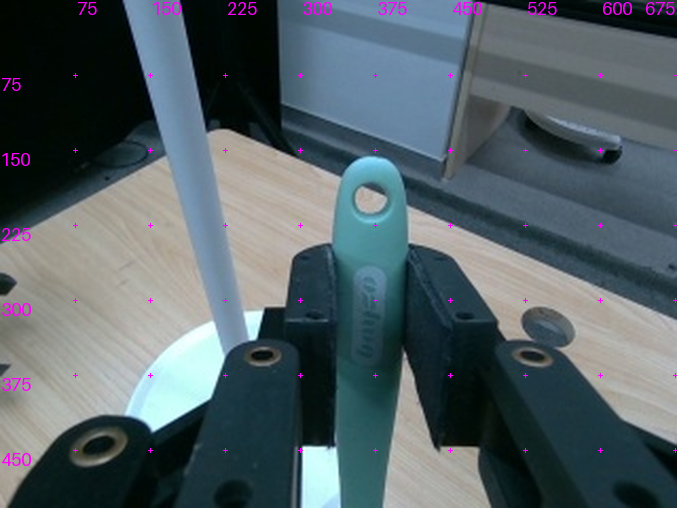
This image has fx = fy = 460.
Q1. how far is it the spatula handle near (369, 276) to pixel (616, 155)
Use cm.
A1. 209.3 centimetres

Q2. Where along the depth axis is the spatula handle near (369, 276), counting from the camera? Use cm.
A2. 9.8 centimetres

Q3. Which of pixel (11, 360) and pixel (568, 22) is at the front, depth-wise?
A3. Pixel (11, 360)

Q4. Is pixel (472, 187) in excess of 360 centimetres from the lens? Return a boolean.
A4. False

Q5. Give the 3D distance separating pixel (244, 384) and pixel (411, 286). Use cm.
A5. 4.6 centimetres

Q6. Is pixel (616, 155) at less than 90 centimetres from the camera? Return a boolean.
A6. False

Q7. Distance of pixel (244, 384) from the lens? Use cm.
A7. 6.3 centimetres

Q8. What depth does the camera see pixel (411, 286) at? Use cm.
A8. 9.8 centimetres

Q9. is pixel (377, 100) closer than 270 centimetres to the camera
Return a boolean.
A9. True

